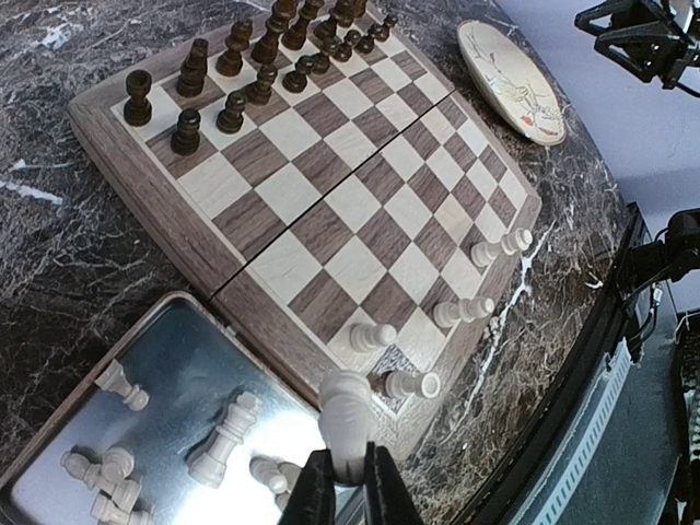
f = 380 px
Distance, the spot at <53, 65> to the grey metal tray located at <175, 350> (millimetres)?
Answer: Approximately 214 mm.
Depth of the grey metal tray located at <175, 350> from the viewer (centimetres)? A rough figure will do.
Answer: Approximately 18 cm.
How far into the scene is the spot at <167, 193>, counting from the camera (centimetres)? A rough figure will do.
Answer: Approximately 18 cm.
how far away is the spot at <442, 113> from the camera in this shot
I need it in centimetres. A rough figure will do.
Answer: Approximately 30 cm.
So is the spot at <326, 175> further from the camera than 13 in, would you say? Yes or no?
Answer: No.
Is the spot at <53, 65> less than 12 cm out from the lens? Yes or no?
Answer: No.
